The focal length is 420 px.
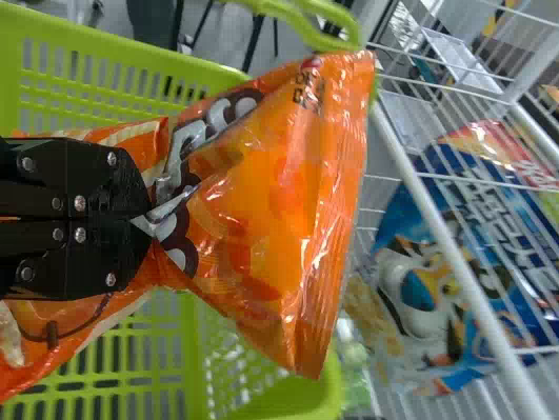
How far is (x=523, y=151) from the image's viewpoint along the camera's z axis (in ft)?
1.564

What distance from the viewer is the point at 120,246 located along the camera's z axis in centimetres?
15.3

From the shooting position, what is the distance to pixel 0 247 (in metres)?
0.104

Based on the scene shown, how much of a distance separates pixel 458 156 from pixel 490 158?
34 mm

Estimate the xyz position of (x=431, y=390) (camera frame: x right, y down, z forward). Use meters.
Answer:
(0.188, 0.224, 0.504)

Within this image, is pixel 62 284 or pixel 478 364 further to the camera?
pixel 478 364

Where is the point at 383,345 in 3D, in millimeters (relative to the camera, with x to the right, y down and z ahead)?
(134, 175, 525)

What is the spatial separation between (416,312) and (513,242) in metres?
0.135

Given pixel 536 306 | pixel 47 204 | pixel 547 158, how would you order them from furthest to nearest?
pixel 547 158 > pixel 536 306 > pixel 47 204

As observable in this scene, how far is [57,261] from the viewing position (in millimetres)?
126

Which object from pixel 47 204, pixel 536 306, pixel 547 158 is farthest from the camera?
pixel 547 158

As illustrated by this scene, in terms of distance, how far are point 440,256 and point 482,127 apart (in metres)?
0.173

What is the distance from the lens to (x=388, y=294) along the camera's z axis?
1.713 ft

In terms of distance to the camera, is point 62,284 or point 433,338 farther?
point 433,338

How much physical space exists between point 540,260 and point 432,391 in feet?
0.704

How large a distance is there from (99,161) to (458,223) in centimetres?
41.5

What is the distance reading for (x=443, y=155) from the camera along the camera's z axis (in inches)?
19.23

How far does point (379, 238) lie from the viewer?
1.867 feet

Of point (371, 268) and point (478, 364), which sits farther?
point (371, 268)

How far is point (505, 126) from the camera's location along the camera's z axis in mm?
508

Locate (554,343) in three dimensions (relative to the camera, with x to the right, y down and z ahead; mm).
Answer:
(260, 127, 380)

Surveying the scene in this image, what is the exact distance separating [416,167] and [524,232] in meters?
0.143

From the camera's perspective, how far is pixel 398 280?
0.510 metres
